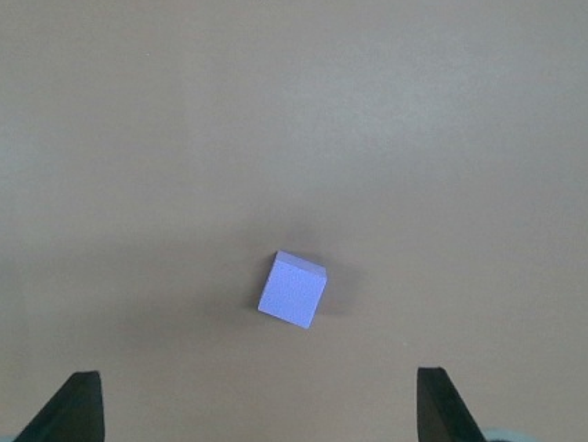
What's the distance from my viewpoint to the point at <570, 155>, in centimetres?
Around 62.4 cm.
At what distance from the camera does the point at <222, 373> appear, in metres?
Around 0.665 m.
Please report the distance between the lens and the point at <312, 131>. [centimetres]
Around 62.6 cm.
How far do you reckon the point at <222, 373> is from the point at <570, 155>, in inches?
Around 19.4 in.
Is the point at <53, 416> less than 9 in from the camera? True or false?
True.
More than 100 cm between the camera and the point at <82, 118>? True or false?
False.
